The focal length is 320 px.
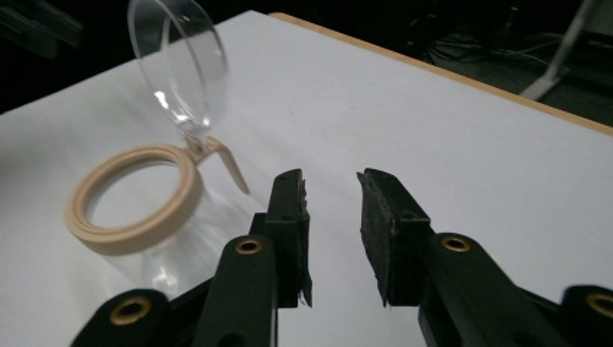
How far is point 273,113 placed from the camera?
15.18 inches

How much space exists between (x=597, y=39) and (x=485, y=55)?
43.3 cm

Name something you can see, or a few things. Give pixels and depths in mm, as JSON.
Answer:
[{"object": "jar", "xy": [135, 201], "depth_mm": 308}]

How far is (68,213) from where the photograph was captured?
0.18 metres

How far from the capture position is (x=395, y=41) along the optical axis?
1.36 m

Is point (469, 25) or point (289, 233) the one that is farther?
point (469, 25)

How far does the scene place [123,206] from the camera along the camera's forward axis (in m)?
0.30

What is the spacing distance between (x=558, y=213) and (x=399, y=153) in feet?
0.46

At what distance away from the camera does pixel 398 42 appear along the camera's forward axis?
1.36m

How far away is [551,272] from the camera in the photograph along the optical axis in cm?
22.8

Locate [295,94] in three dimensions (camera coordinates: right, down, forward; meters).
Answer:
(-0.013, -0.102, 0.408)

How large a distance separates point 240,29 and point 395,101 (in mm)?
330

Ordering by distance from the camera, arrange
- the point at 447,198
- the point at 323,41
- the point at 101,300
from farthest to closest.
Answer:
1. the point at 323,41
2. the point at 447,198
3. the point at 101,300

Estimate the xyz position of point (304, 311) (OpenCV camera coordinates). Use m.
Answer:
(-0.001, 0.099, 0.224)

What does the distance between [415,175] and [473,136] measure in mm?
88

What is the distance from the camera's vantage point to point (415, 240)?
72 mm

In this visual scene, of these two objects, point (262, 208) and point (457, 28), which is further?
point (457, 28)

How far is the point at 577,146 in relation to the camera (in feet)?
1.02
